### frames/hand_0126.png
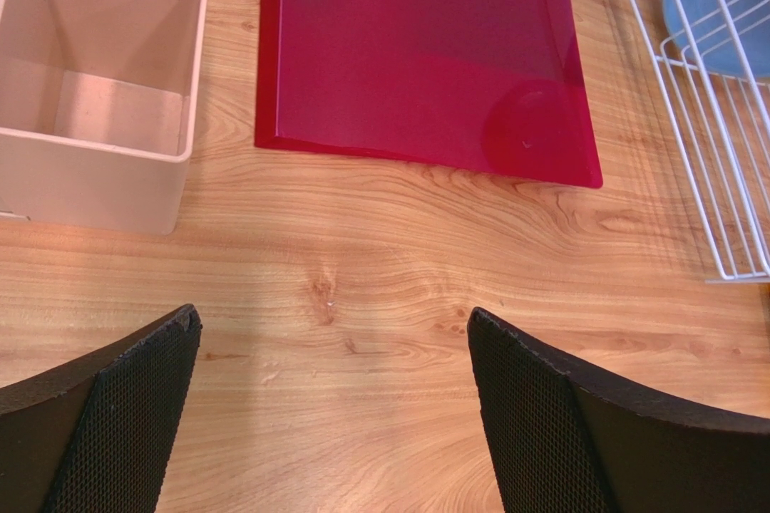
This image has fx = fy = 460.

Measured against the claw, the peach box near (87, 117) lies left.
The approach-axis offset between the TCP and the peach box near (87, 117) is 122 millimeters.
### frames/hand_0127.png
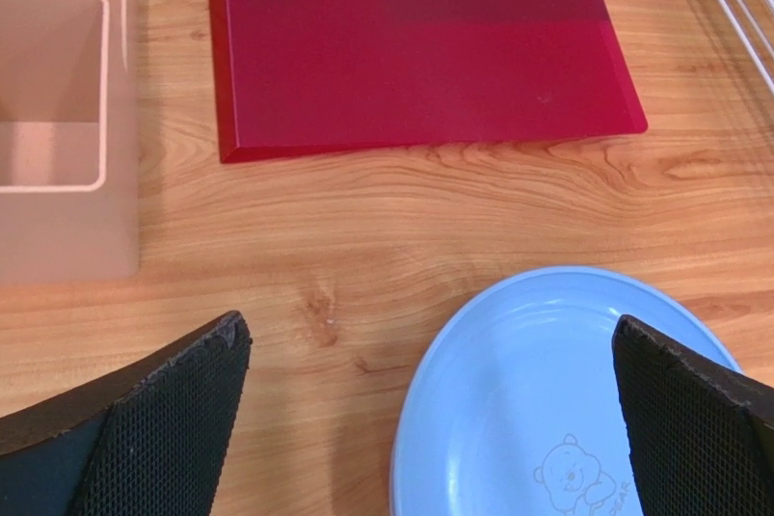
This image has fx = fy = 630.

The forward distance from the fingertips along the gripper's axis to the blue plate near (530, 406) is 51 millimeters.
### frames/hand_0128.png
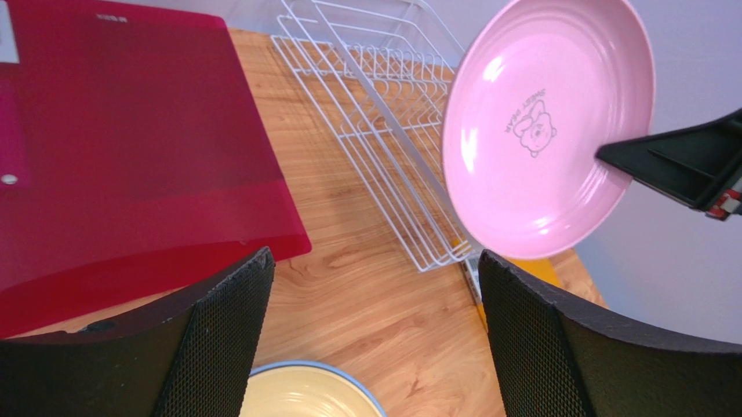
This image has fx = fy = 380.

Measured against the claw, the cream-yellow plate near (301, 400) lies left.
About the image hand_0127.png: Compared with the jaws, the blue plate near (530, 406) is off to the right.
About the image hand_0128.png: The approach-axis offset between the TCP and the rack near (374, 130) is 362 millimeters.
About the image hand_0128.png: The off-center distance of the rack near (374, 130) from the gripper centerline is 5 millimeters to the left.
